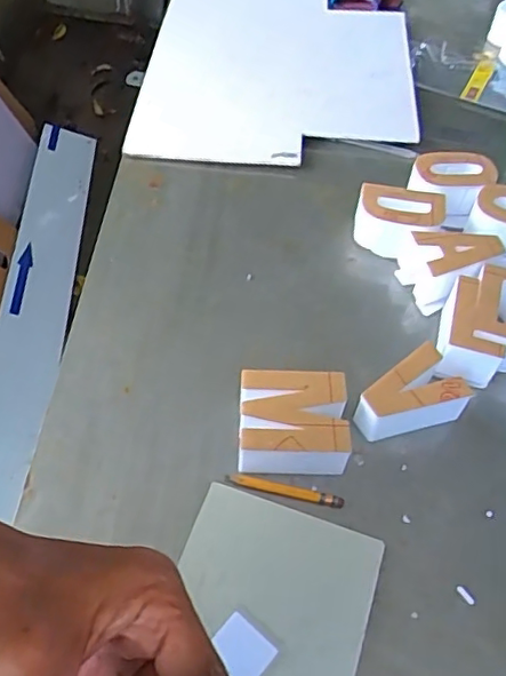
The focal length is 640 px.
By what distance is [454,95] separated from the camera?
0.85 m

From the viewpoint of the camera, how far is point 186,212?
68.7 centimetres

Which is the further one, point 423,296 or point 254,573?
point 423,296

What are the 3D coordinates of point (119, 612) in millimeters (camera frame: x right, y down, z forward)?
(-48, 98, 228)

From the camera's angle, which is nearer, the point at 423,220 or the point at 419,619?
the point at 419,619

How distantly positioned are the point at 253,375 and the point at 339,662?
21.2 cm

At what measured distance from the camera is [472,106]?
0.83 metres

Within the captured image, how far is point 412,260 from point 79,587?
1.600 feet

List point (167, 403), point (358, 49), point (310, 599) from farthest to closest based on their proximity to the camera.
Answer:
point (358, 49) → point (167, 403) → point (310, 599)

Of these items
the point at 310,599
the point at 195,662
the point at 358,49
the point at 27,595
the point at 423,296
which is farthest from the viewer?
the point at 358,49

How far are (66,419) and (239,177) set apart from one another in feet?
1.10

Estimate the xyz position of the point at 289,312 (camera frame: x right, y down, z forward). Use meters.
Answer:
(0.035, -0.024, 0.614)

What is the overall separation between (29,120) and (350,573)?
5.932ft

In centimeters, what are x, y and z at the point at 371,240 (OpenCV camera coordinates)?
(12.0, -9.8, 65.6)

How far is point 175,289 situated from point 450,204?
0.990 feet

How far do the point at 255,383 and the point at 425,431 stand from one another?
0.15 m

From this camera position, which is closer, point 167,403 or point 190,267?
point 167,403

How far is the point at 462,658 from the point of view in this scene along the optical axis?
1.444 ft

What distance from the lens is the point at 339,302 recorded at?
2.054 ft

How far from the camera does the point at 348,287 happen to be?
0.64 metres

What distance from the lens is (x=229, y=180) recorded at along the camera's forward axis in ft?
2.34

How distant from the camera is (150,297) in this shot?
61.9cm

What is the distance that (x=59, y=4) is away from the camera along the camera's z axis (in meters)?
2.21
